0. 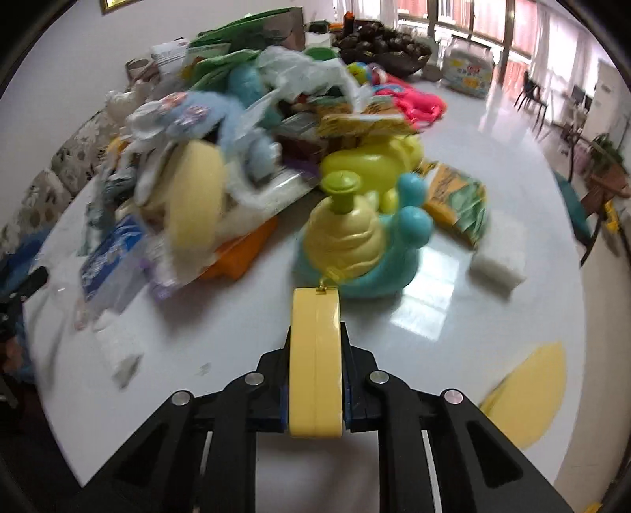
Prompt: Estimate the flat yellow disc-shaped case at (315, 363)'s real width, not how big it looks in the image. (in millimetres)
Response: Approx. 18 millimetres

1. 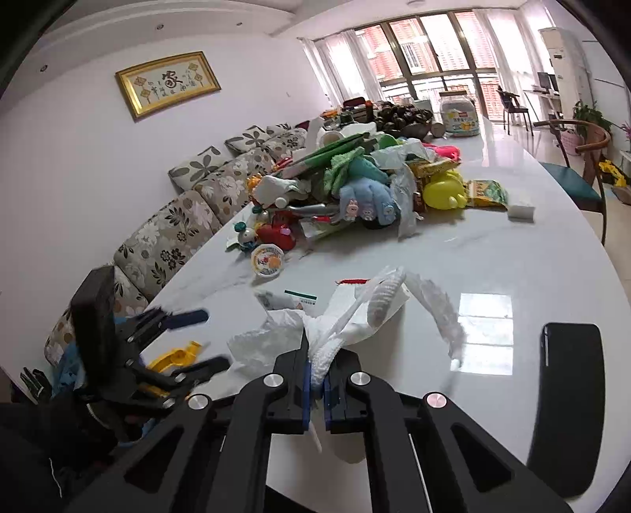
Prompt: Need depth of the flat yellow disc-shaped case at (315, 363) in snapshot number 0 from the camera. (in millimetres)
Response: Approx. 80 millimetres

